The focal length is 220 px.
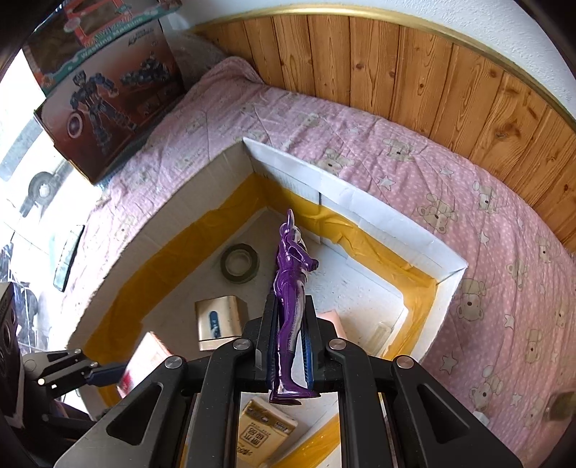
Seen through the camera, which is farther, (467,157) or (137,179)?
(137,179)

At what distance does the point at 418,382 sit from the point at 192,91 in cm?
66.9

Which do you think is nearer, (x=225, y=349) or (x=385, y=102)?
(x=225, y=349)

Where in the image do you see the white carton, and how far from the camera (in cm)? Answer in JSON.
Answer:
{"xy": [378, 208], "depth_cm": 14.3}

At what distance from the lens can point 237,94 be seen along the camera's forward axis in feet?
1.51

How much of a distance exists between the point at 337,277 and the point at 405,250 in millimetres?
102

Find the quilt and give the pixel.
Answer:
(486,252)

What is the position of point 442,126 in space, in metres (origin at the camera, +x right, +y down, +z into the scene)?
(0.284, -0.217, 0.292)

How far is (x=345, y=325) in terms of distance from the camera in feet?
0.72

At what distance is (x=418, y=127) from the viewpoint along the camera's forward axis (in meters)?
0.33

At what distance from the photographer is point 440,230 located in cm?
24.9

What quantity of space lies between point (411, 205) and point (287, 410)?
300 millimetres

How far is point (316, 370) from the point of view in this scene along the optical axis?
0.227 ft

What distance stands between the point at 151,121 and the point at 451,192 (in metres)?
0.79

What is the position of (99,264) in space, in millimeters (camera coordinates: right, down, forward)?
(-361, 38, 310)

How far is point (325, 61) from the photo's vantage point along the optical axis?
1.098ft

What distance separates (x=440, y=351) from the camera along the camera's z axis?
18.5 cm

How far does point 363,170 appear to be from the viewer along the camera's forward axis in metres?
0.31
